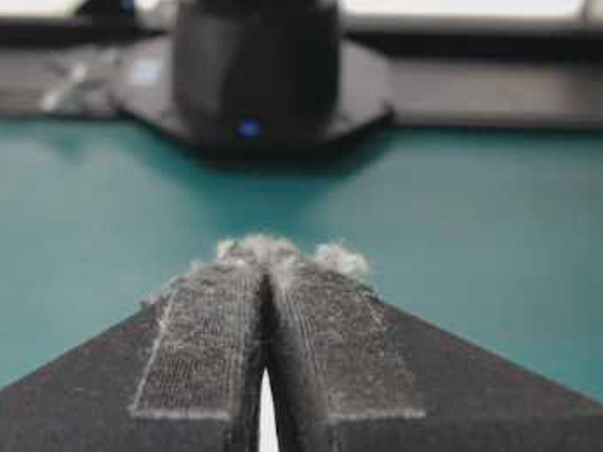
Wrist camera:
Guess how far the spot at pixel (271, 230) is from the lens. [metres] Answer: 0.695 metres
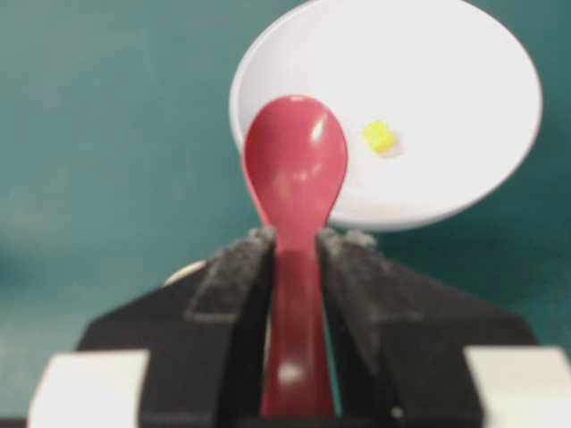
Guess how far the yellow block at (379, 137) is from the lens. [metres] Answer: 0.332 metres
